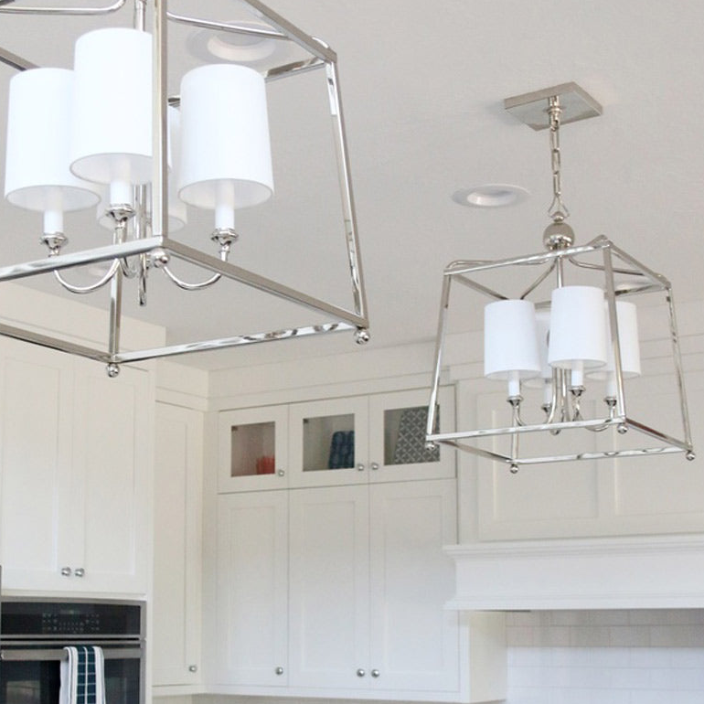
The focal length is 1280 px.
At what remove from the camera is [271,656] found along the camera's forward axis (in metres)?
4.93

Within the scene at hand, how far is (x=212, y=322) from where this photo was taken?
14.7 ft

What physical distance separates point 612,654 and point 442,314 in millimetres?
2473

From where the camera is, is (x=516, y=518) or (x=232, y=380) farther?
(x=232, y=380)

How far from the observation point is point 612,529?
13.8 feet

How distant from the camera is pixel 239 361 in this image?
5.15 m

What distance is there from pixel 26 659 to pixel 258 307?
1.36 metres

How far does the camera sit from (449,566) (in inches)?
181

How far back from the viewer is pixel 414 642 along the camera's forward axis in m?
4.61

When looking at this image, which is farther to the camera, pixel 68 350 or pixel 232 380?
pixel 232 380

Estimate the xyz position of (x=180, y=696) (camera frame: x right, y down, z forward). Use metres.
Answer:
(-0.72, 1.44, 5.36)

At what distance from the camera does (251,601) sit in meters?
5.03

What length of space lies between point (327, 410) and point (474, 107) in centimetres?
251

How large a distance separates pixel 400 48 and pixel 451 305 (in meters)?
1.95

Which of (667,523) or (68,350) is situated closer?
(68,350)

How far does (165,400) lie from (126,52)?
158 inches

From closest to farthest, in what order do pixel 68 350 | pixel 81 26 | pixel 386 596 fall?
pixel 68 350, pixel 81 26, pixel 386 596

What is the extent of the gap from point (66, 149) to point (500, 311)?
4.20ft

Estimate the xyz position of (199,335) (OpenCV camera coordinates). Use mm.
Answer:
(-563, -63, 4738)

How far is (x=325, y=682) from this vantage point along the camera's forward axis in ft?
15.7

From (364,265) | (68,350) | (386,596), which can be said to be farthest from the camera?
(386,596)

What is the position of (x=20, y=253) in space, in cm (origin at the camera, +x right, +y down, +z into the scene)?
(-95, -28, 365)

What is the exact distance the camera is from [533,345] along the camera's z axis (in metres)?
2.36
